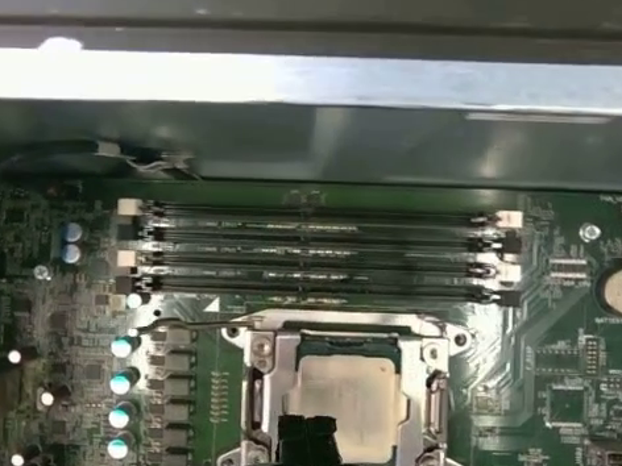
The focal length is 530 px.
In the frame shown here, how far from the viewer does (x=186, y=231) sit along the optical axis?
0.700 ft

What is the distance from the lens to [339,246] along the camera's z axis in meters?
0.218

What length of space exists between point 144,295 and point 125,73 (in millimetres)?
156

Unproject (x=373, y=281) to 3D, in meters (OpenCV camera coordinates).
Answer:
(0.025, 0.020, 0.218)

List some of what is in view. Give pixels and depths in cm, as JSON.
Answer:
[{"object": "memory sticks", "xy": [315, 253], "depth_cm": 21.7}, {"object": "cover", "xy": [432, 396], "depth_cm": 21.3}, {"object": "board", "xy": [563, 402], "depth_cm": 22.2}]

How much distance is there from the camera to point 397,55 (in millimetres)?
71

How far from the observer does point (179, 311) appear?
0.706 ft

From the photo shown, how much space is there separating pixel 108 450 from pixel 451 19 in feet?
0.696

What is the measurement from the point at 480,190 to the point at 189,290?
126 mm

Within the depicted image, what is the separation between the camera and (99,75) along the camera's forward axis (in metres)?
0.069

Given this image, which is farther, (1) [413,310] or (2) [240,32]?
(1) [413,310]

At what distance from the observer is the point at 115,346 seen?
0.205m

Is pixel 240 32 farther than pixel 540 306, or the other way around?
pixel 540 306

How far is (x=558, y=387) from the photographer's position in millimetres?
222

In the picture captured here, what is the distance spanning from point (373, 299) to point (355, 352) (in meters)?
0.023

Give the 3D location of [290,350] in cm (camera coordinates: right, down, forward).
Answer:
(-0.8, 4.7, 21.0)

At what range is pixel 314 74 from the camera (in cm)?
7.0
